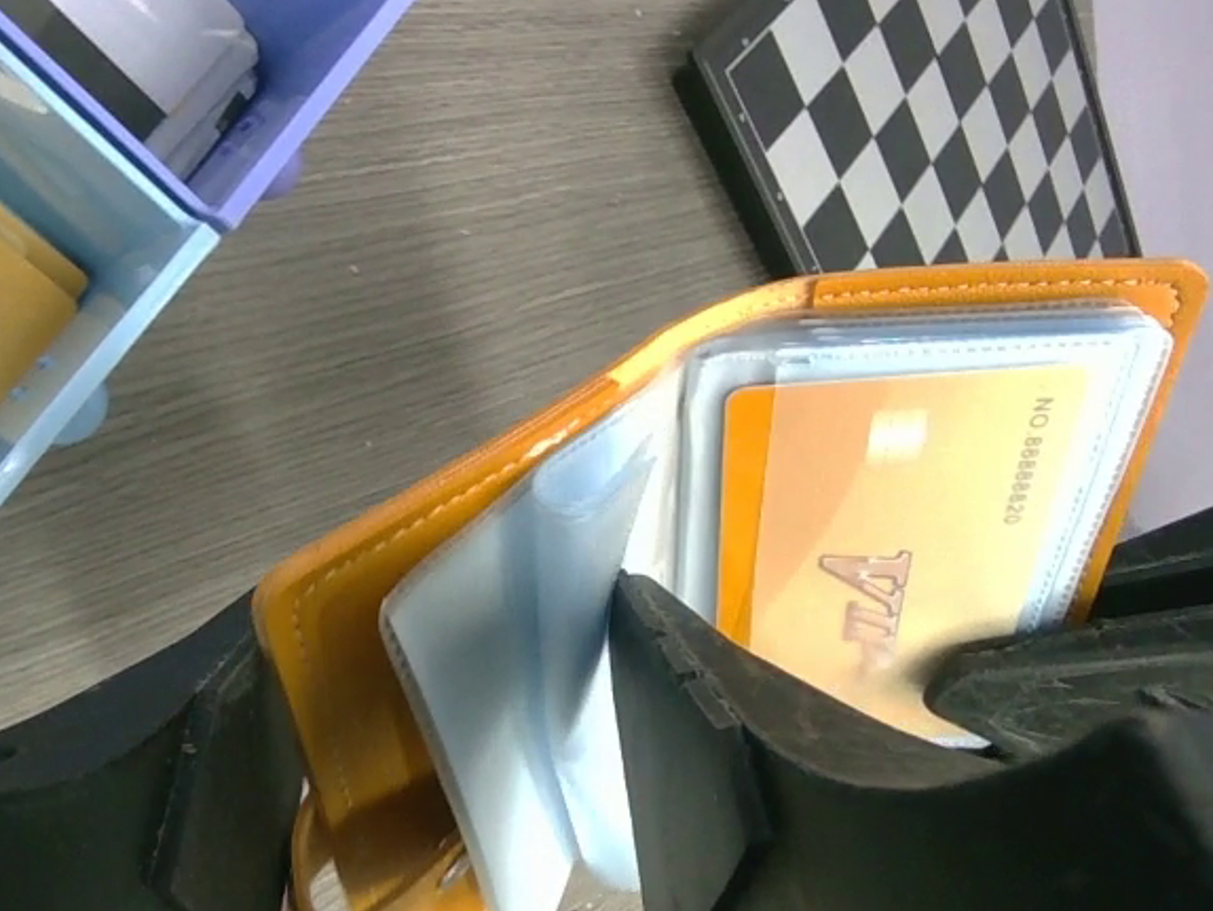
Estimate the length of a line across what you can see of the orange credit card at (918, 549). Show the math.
Real size ≈ 5.6 cm
Edge pixels: (719, 544), (1044, 553)
Apparent size = √((1044 − 719)² + (553 − 544)²) = 325 px
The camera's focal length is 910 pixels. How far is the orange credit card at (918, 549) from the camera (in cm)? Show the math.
Depth = focal length × real size / apparent size = 910 × 5.6 / 325 = 15.7 cm
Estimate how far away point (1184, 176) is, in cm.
59.0
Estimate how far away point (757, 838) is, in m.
0.07
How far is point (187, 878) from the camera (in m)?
0.08
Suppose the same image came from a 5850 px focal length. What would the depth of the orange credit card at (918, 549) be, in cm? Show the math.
Depth = focal length × real size / apparent size = 5850 × 5.6 / 325 = 100.8 cm
